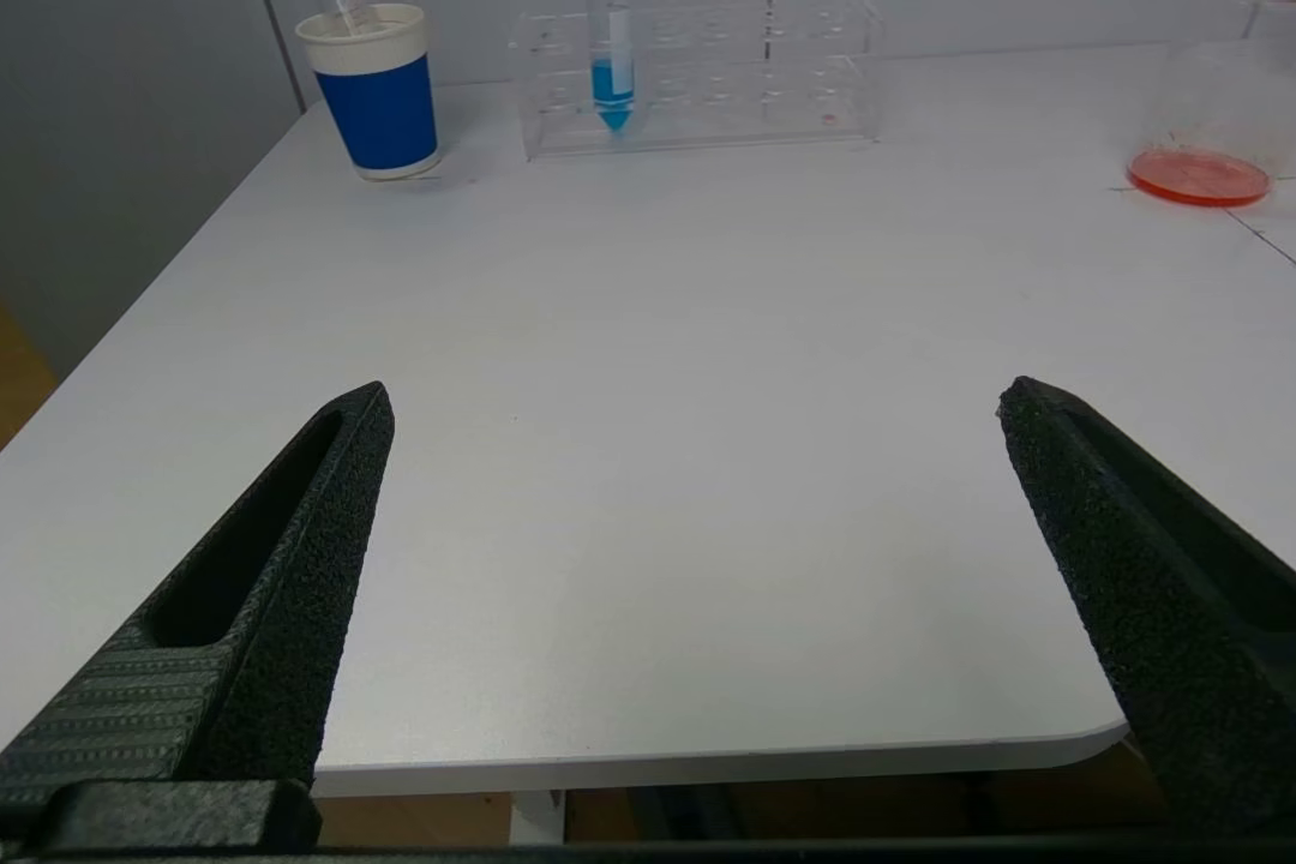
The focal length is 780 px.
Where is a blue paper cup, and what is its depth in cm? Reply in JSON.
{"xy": [376, 89], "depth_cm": 47.6}
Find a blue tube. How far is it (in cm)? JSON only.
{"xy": [611, 72], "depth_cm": 51.3}
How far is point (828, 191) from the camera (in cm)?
46.5
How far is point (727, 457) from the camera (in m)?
0.301
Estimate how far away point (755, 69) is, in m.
0.594
